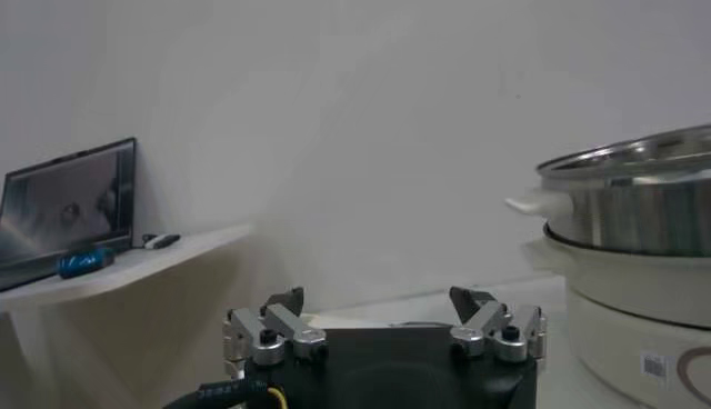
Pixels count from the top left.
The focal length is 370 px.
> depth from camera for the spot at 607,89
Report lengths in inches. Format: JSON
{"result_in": 24.2}
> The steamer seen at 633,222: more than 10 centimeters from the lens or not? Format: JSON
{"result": true}
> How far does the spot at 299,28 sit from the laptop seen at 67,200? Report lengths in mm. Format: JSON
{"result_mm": 620}
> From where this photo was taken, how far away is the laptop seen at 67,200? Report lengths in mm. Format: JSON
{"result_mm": 784}
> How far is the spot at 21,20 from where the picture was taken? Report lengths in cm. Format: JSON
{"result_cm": 79.8}
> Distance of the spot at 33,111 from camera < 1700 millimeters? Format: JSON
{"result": true}
